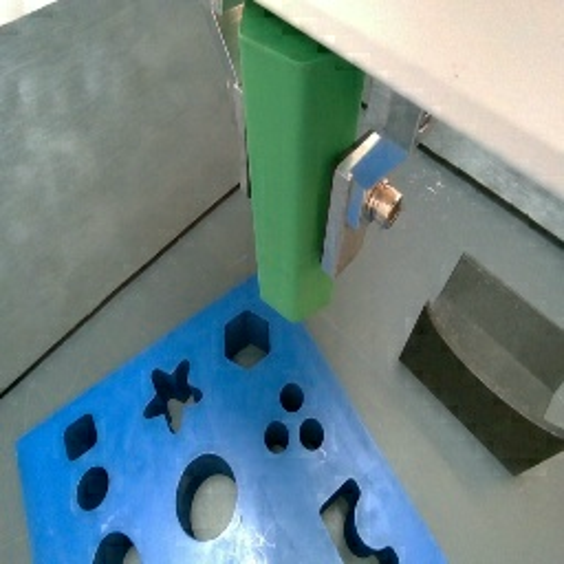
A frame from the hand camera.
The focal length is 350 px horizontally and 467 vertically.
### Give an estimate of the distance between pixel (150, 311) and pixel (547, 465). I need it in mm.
Approx. 387 mm

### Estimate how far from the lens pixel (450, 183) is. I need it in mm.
Approx. 449 mm

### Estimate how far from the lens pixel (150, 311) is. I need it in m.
Approx. 0.367 m

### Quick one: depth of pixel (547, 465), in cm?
Approx. 29.6 cm

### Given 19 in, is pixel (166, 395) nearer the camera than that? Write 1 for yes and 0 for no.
1

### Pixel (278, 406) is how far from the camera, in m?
Approx. 0.270 m

